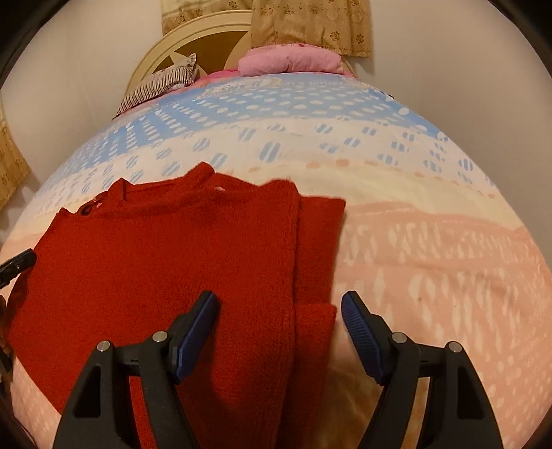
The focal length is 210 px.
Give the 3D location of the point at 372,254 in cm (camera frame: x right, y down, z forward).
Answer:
(6.8, 1.2, 14.2)

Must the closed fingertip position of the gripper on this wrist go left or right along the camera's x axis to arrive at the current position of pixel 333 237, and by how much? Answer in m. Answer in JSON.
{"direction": "right", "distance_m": 0.038}

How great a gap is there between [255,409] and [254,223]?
12.9cm

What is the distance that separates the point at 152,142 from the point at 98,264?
12.55 inches

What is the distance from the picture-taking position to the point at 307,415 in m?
0.076

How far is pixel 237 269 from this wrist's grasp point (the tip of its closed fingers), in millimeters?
33

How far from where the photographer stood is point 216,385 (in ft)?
0.279

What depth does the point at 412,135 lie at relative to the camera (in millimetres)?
279

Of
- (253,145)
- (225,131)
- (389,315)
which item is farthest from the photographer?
(225,131)

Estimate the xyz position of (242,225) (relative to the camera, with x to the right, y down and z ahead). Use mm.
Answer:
(-28, -10, 166)

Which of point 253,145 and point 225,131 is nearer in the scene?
point 253,145

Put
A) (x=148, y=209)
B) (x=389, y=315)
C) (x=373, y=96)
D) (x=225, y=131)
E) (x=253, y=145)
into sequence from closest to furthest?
(x=389, y=315) < (x=148, y=209) < (x=253, y=145) < (x=225, y=131) < (x=373, y=96)

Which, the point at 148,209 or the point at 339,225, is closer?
the point at 339,225

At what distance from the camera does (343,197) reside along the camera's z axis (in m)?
0.180

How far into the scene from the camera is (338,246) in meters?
0.151

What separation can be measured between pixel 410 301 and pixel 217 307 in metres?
0.121

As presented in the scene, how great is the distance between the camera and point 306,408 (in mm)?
79

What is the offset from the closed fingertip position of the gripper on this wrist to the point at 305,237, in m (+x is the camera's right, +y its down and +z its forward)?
(0.018, -0.037, 0.019)

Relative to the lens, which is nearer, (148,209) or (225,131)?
(148,209)

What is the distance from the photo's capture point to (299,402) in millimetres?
80

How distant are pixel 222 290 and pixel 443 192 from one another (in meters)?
0.244

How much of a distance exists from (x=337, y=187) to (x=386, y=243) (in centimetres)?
7.2

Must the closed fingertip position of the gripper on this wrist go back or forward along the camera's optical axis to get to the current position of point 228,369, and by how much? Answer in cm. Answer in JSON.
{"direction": "back", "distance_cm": 4.0}

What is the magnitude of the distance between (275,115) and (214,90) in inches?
20.70

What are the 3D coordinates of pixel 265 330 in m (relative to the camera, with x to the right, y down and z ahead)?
(-0.006, 0.047, 0.101)

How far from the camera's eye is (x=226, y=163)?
0.236 metres

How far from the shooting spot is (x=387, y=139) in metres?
0.261
